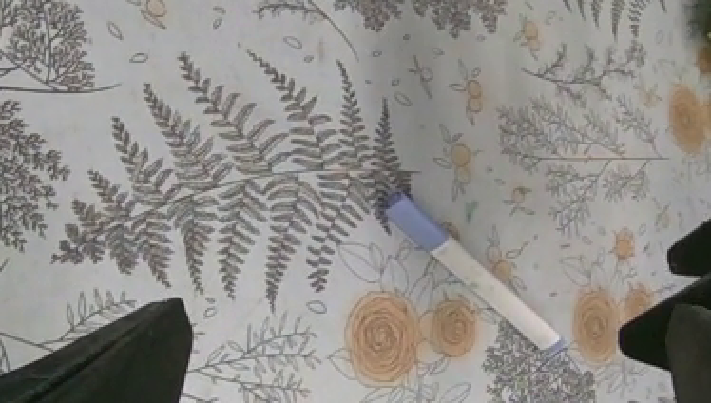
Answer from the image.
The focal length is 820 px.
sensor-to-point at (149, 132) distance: 11.9 in
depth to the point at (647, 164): 19.1 in
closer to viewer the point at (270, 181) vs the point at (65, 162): the point at (65, 162)
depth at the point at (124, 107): 11.7 in
